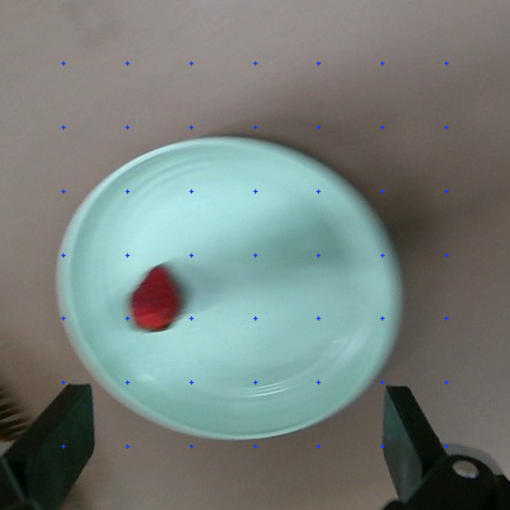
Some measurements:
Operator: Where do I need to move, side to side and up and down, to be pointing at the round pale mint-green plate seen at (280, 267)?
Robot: 16 mm to the right; 16 mm up.
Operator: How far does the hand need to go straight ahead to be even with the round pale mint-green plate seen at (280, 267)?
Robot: Approximately 137 mm.
